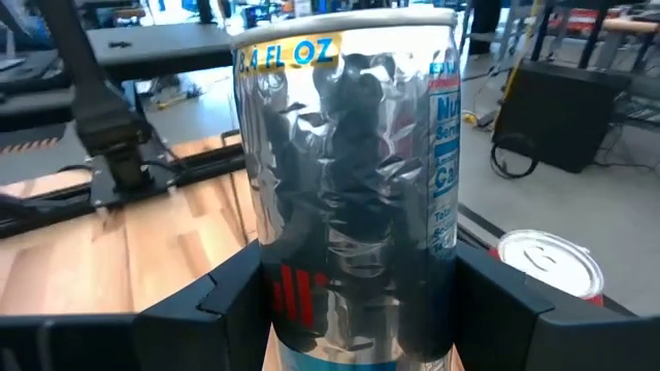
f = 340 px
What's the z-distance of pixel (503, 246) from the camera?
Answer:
Looks like 0.217 m.
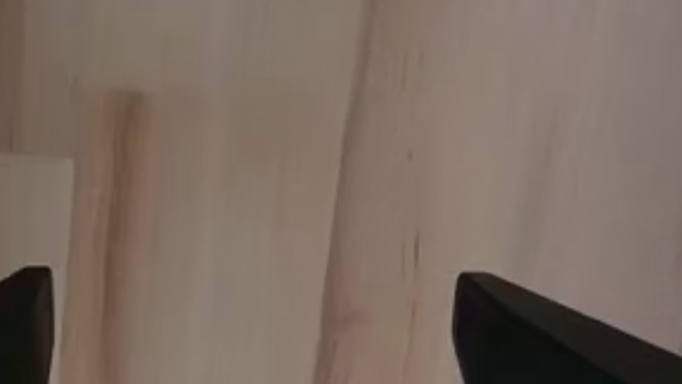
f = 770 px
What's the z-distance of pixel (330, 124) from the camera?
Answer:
Looks like 0.271 m.
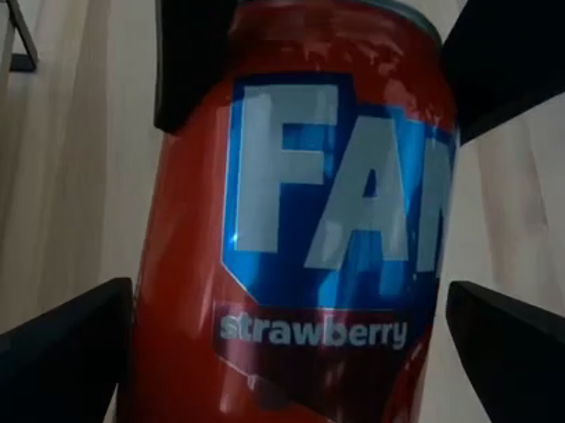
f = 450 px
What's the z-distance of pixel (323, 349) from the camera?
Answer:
Looks like 0.070 m.
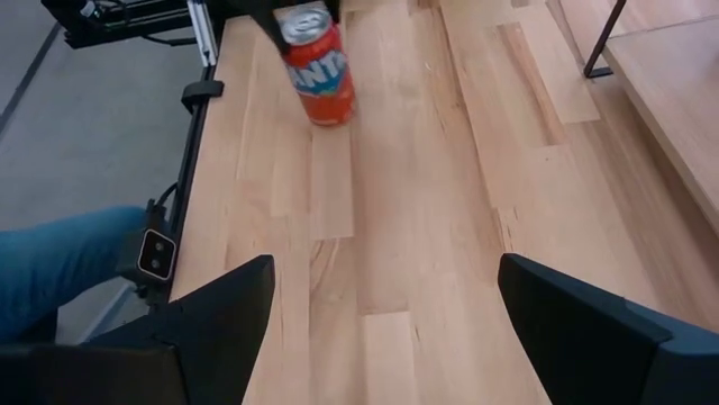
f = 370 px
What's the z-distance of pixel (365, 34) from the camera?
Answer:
Looks like 0.518 m.
